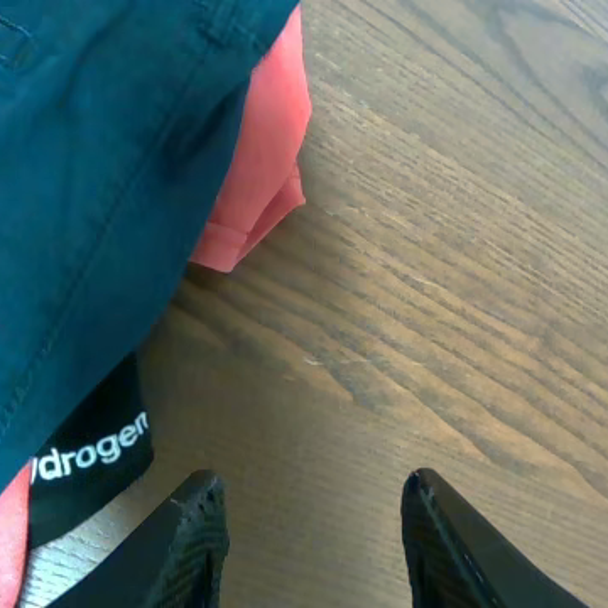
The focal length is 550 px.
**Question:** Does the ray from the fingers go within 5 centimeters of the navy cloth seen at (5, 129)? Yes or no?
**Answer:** No

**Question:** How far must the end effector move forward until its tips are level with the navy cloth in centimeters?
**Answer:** ~10.8 centimeters

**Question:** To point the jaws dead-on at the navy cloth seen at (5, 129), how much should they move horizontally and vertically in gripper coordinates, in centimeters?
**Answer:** 9.8 centimeters left, 4.6 centimeters up

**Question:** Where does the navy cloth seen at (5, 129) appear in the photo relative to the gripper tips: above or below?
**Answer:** Above

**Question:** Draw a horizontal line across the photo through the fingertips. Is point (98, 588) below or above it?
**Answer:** Below

